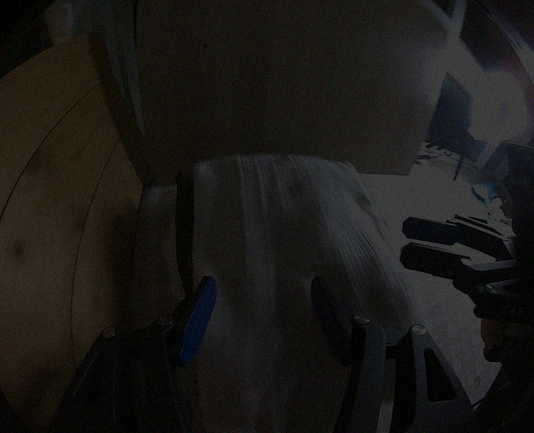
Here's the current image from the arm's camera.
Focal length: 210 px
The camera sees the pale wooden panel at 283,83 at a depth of 11.1 inches.
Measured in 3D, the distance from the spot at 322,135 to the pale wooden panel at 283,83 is 4.9 inches.
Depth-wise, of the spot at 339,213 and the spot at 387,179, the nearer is the spot at 339,213.
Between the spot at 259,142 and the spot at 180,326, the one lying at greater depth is the spot at 259,142.
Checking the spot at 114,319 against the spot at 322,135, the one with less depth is the spot at 114,319.
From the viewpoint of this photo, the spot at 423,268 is 4.1 inches away.
